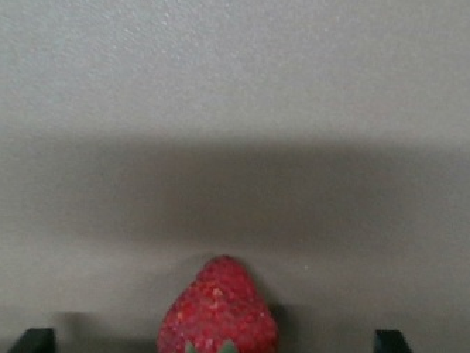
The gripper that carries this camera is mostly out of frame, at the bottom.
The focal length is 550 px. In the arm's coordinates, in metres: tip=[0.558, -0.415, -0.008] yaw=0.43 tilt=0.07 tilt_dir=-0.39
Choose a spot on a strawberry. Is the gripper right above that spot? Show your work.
Strawberry: pixel (219, 328)
Going straight down, the gripper lands at: (215, 342)
Gap right in the picture ≈ 0.002 m
Gap up in the picture ≈ 0.018 m
Picture right, in the arm's axes = (cos(yaw), sin(yaw)) = (cos(0.43), sin(0.43)) = (0.909, 0.417)
Picture up, in the arm's axes = (-sin(yaw), cos(yaw)) = (-0.417, 0.909)
Move = gap right * picture right + gap up * picture up = 0.002 * (0.909, 0.417) + 0.018 * (-0.417, 0.909) = (-0.006, 0.017) m
Goal = tip + move = (0.558, -0.415) + (-0.006, 0.017) = (0.552, -0.398) m
Distance to move = sqrt((-0.006)^2 + 0.017^2) = 0.018 m
Lined up (within 0.02 m)? 0.018 < 0.02, so yes
